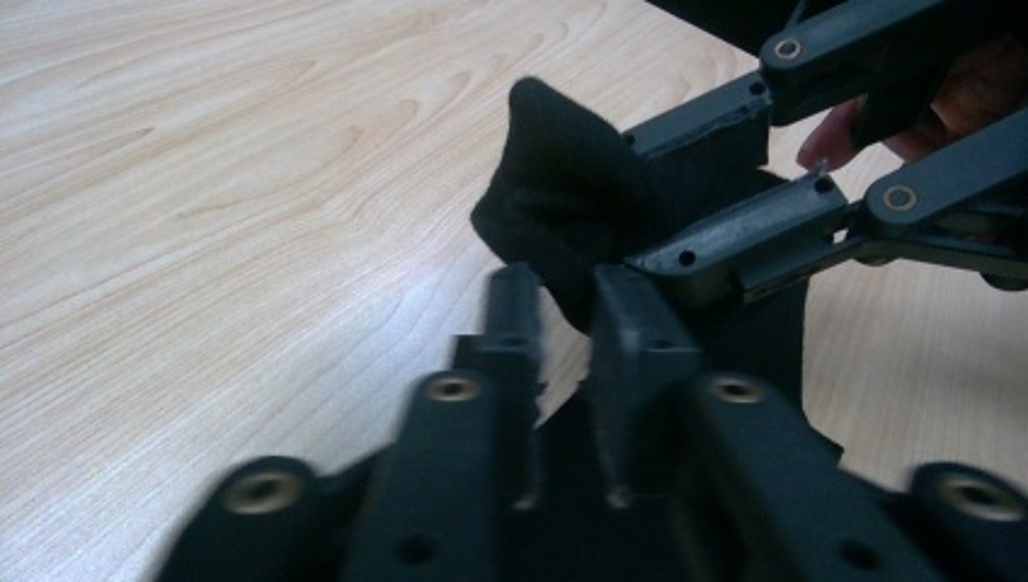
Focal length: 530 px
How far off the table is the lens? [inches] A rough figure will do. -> 7 inches
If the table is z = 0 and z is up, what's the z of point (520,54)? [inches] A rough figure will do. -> 0 inches
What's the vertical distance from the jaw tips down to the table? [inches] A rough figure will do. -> 3 inches
